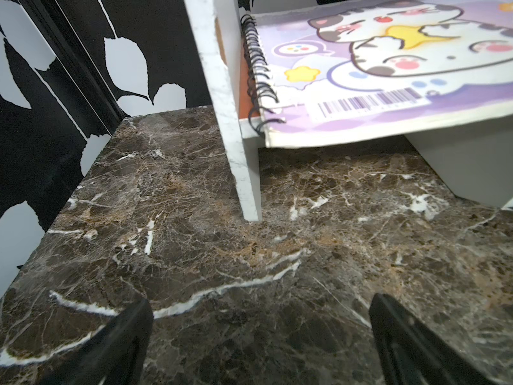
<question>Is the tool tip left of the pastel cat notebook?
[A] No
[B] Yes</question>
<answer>[B] Yes</answer>
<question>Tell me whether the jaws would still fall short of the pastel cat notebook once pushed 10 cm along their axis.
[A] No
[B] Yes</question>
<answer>[A] No</answer>
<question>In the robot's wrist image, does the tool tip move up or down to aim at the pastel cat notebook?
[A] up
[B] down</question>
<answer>[A] up</answer>
